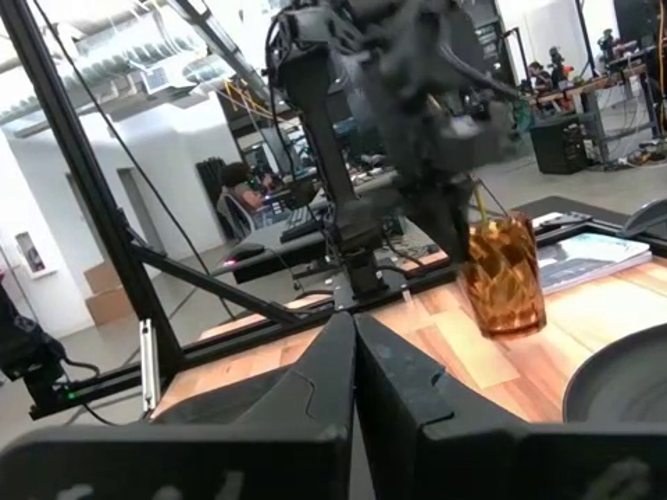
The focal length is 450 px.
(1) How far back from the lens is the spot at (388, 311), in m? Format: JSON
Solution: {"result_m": 0.707}
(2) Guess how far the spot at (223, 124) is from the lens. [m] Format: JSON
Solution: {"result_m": 5.268}
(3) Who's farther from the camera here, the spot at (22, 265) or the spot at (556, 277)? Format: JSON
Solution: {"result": "spot at (22, 265)"}
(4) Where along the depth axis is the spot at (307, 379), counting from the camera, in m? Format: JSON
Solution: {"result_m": 0.070}
